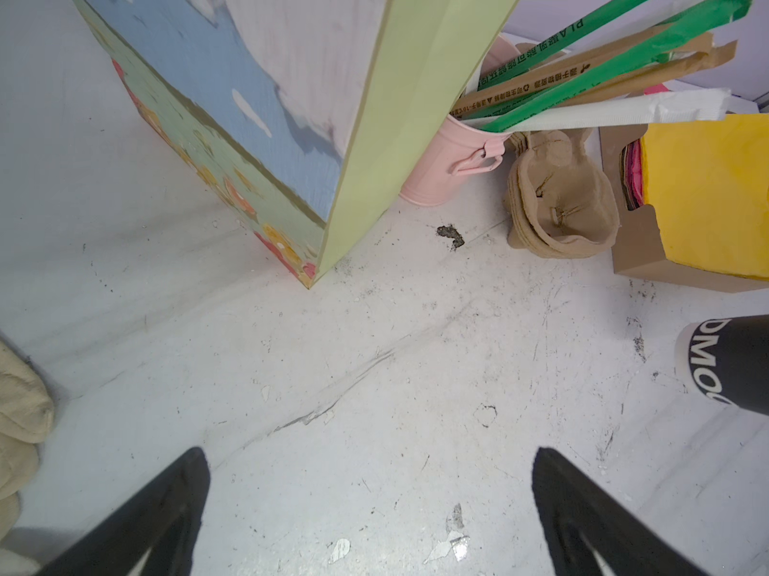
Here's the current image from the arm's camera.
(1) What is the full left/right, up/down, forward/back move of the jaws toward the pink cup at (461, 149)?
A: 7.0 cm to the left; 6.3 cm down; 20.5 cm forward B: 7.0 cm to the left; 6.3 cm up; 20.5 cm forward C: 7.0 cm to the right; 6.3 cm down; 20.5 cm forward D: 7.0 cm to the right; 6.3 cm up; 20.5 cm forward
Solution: D
